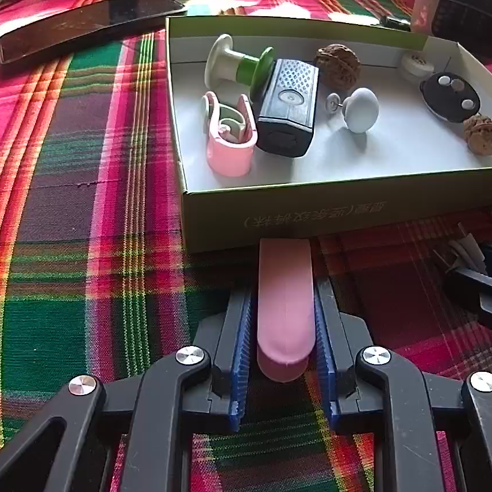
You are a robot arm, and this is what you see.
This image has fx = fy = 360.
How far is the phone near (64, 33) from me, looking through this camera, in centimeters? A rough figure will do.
Roughly 21 cm.
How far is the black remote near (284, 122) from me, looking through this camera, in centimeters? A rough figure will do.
Roughly 16 cm.
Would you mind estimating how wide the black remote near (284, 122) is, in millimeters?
Roughly 27 mm.
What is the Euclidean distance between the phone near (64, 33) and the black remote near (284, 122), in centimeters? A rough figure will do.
Roughly 20 cm.
